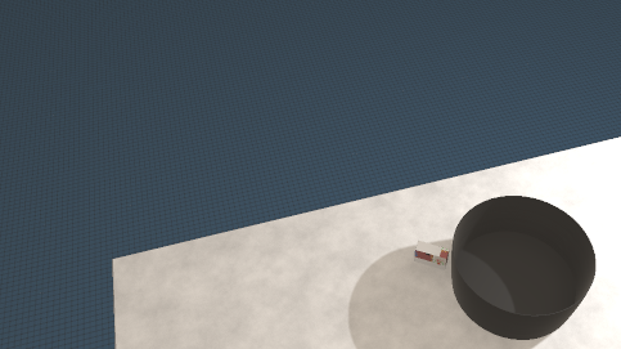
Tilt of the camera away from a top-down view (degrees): 40
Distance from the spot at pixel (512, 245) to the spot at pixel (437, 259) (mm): 147
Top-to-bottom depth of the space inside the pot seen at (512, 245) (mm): 94
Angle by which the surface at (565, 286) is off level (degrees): 0
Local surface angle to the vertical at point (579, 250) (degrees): 4
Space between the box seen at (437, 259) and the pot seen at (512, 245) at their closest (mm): 8
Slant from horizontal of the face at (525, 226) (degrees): 83
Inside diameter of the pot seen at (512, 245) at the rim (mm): 222
